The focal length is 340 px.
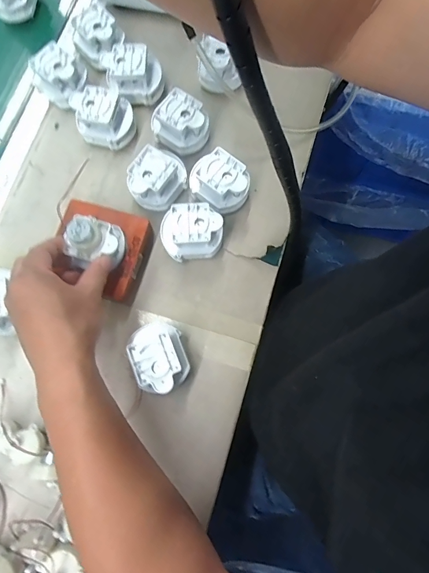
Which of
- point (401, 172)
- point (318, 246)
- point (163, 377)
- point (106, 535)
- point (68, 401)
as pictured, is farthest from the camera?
point (401, 172)

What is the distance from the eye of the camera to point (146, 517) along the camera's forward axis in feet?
0.842

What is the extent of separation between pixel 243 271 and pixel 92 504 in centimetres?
27.0

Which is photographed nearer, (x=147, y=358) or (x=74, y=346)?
(x=74, y=346)

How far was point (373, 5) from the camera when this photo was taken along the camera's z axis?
8.11 inches

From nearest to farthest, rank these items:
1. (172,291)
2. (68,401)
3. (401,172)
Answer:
(68,401)
(172,291)
(401,172)

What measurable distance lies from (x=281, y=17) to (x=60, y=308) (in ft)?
0.842

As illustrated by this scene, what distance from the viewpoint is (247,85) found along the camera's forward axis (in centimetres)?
21.9

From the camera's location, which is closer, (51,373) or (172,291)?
(51,373)

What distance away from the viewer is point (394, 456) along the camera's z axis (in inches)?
8.58

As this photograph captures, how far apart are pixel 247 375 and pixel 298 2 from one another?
0.322m

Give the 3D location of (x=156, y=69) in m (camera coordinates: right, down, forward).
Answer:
(-0.075, -0.281, 0.441)

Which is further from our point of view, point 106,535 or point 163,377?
point 163,377

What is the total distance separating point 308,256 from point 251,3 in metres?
0.401

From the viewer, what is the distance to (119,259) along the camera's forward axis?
384mm

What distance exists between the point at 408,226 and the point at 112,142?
0.820 meters

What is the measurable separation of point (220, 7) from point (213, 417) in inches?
13.72

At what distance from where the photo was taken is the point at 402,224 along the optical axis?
3.033ft

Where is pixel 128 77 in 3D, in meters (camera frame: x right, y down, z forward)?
(-0.105, -0.255, 0.418)

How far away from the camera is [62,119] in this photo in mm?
453

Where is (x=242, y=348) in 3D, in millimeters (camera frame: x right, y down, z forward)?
(32, 71, 388)

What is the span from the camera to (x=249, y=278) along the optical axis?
0.408 meters

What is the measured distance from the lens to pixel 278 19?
8.04 inches
